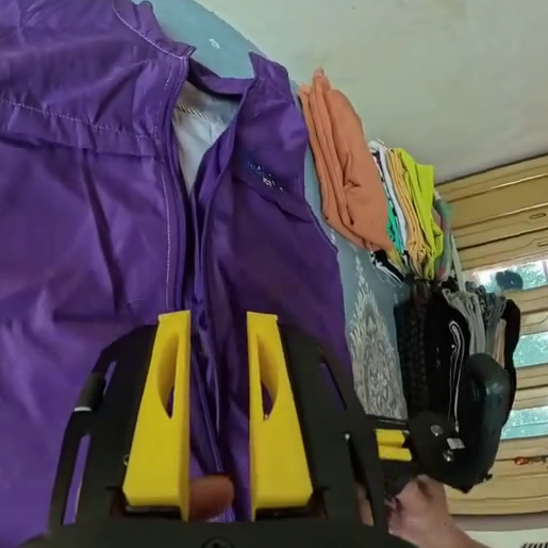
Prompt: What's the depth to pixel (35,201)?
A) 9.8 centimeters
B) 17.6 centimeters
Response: B

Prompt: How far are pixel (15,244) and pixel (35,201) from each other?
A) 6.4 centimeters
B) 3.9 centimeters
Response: B

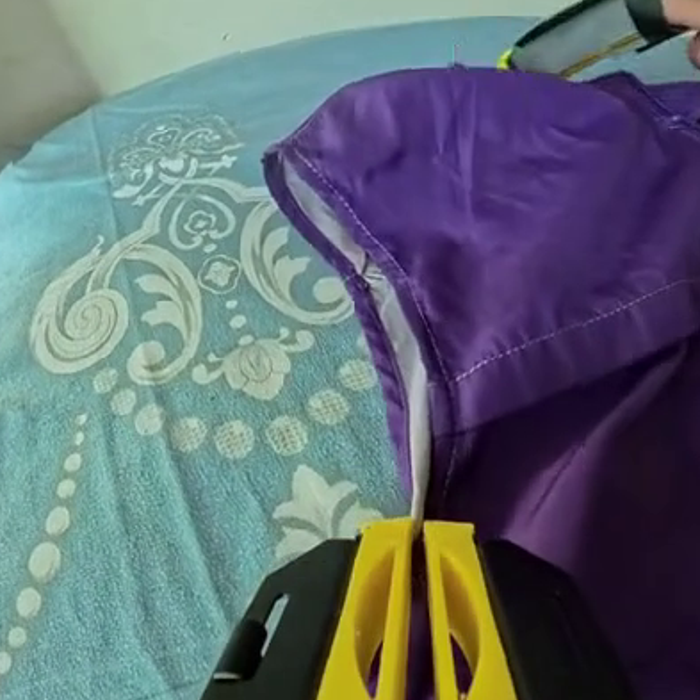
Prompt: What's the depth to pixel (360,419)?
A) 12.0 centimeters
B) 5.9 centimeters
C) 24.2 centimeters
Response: C

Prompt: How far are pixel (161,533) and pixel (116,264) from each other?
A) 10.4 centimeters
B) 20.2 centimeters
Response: B

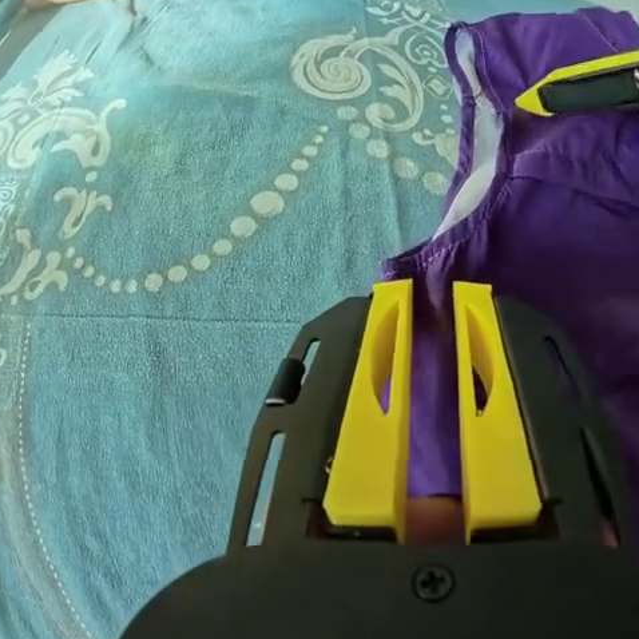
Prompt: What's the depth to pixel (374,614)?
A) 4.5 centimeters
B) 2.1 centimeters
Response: A

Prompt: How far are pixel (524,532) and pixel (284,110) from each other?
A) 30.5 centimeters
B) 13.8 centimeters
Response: A

